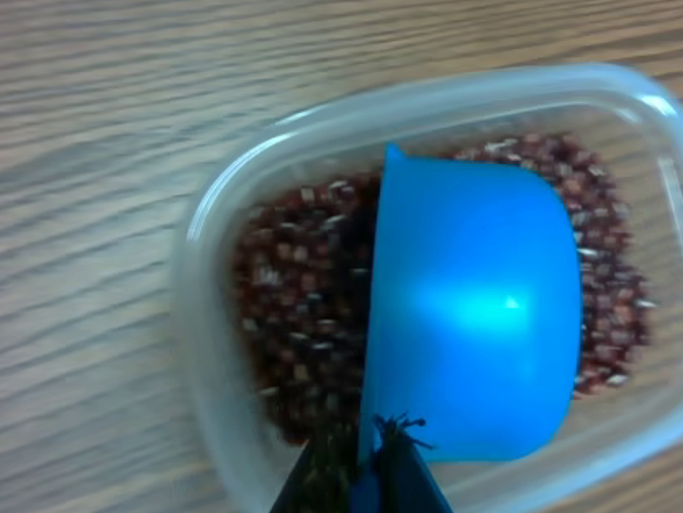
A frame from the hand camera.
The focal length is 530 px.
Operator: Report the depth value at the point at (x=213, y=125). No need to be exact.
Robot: 198 mm.
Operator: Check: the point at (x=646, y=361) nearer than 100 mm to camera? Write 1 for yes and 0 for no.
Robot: 0
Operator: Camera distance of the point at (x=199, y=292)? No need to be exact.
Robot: 195 mm.
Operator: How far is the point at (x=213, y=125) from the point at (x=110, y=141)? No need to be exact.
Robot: 36 mm.
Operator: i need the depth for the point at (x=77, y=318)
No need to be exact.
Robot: 188 mm.
